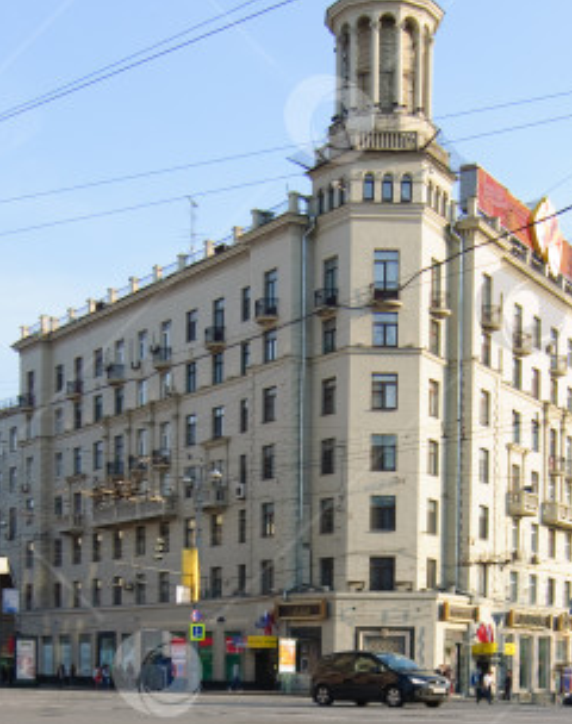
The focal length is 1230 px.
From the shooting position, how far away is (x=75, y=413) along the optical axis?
73.3 meters

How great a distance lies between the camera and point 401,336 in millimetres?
54159

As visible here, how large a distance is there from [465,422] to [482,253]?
8363 millimetres

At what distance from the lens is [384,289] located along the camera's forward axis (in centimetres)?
5219

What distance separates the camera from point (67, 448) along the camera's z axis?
7341cm

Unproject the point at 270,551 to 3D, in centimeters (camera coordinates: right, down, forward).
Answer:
(-71, 866, 5563)

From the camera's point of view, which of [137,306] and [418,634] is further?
[137,306]

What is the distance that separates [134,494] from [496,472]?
63.9 feet

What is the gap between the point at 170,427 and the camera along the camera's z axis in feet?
211

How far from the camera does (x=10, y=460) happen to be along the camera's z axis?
78585 millimetres

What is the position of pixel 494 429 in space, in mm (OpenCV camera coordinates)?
(9837, 3221, 57908)

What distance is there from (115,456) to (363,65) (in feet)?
84.6

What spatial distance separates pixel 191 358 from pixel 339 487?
13.1m

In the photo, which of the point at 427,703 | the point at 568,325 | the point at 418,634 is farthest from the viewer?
the point at 568,325

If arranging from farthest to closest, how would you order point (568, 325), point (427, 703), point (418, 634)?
point (568, 325) > point (418, 634) > point (427, 703)

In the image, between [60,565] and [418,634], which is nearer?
[418,634]

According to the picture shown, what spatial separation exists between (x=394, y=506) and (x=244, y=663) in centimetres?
1039

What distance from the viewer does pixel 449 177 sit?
5678 centimetres

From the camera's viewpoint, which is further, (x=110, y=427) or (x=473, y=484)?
(x=110, y=427)

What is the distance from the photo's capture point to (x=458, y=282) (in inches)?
2239

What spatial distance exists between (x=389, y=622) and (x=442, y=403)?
1030cm

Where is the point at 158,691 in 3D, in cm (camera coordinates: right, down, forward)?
(-550, 1415, 5151)

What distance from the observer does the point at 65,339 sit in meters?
75.0
